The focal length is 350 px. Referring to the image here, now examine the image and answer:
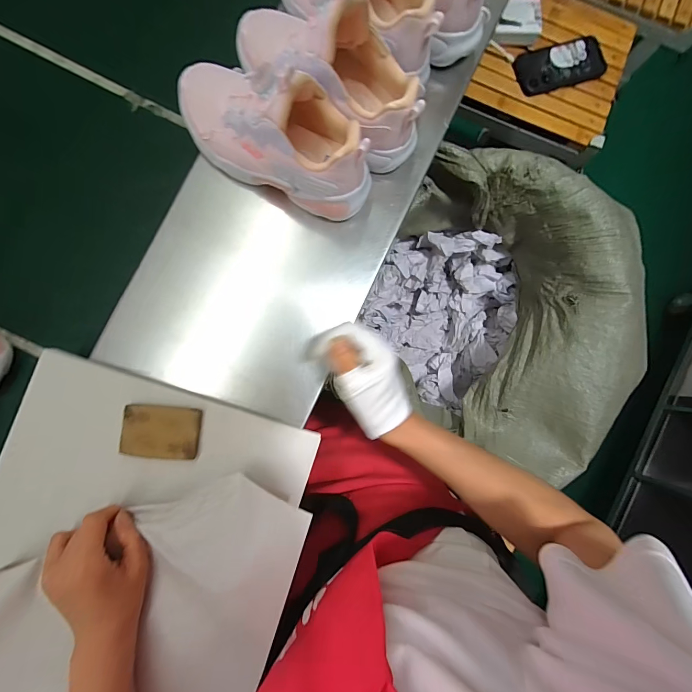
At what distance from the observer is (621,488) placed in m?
1.040

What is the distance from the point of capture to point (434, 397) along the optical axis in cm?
75.8

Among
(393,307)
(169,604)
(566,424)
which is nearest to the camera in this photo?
(169,604)

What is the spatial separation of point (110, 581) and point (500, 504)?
35.8cm

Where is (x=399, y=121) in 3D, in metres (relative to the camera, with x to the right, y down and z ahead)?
(0.051, -0.212, 0.332)

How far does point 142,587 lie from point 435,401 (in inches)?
22.67

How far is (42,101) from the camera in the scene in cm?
109.7

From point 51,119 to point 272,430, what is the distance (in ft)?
4.731

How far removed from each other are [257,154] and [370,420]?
27.8 cm

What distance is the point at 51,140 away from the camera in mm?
1162

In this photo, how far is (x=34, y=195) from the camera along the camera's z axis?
119.5 cm

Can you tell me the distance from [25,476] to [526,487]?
505mm

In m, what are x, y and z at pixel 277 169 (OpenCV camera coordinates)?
(-0.068, -0.173, 0.345)

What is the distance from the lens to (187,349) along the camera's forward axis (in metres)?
1.165

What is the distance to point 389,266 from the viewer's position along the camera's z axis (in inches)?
29.67

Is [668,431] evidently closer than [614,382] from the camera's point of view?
No

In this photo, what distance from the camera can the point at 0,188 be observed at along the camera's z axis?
3.541ft

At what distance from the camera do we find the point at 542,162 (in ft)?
1.815

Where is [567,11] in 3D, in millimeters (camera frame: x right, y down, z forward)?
(414, -625, 656)

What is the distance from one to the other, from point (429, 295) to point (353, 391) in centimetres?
53.7

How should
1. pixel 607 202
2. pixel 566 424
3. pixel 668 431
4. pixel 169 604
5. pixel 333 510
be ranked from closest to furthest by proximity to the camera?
pixel 169 604, pixel 333 510, pixel 607 202, pixel 566 424, pixel 668 431

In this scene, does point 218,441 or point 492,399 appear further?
point 492,399

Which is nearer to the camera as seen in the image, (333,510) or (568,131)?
(333,510)
